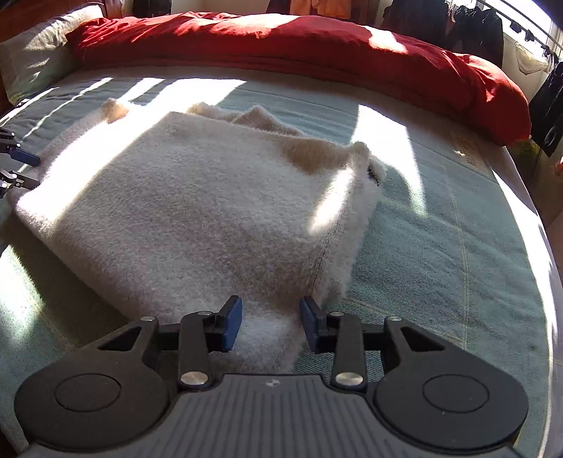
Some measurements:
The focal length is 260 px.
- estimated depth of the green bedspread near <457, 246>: 0.261 meters
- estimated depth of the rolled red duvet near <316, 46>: 0.503 meters
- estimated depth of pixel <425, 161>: 0.364 meters
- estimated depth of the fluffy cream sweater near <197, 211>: 0.211 meters
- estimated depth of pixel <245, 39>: 0.534 meters
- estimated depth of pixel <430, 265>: 0.242 meters
